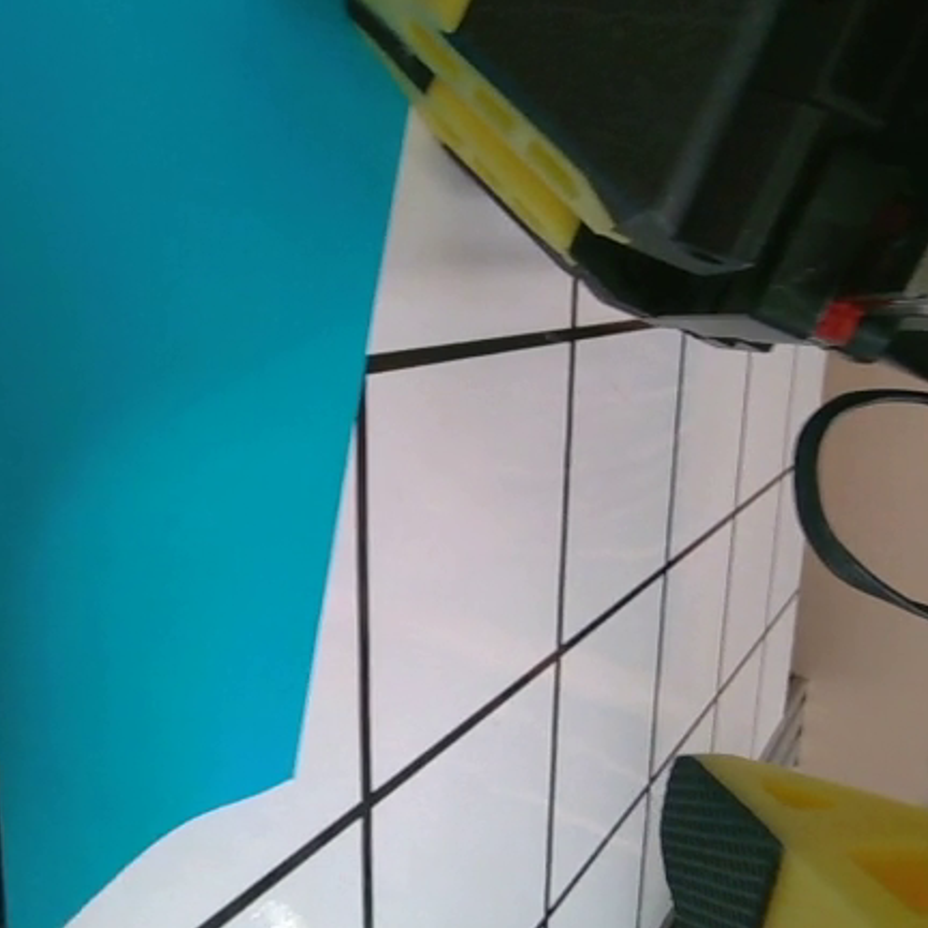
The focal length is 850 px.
* **TCP aim correction toward the teal sheet near x=177, y=132:** left: 1.1 inches, up: 2.5 inches
* **end effector approach distance the teal sheet near x=177, y=132:** 2.7 inches
